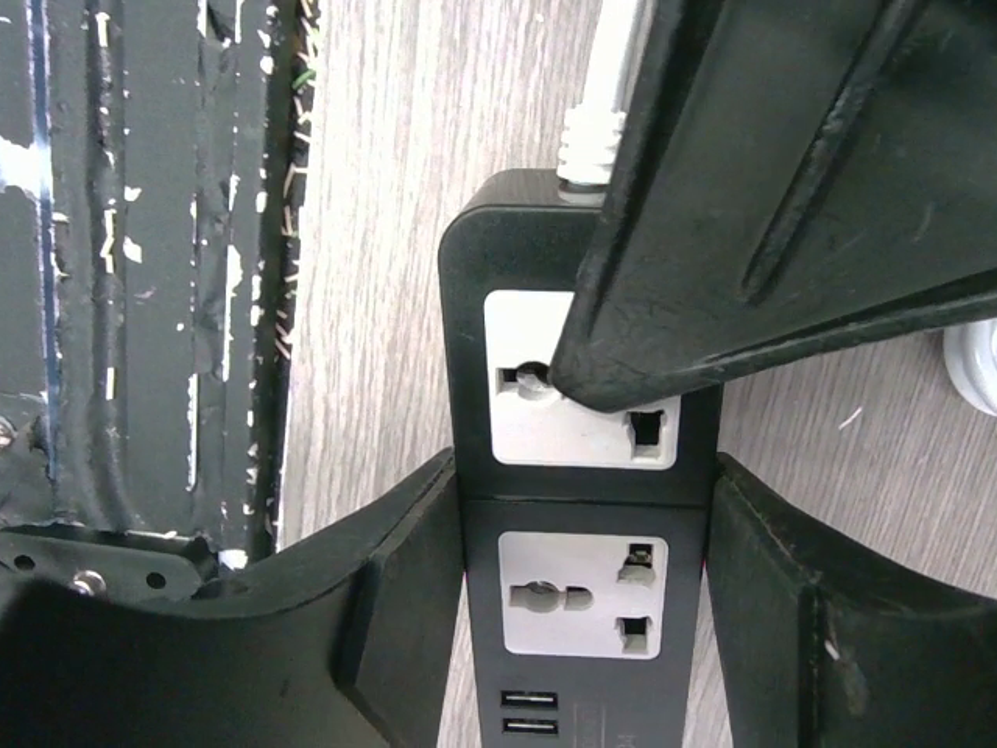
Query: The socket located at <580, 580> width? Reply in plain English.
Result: The socket located at <580, 580> is roughly 0.033 m across.
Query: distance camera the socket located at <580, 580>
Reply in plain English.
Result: The picture puts the socket located at <580, 580> at a depth of 0.134 m.
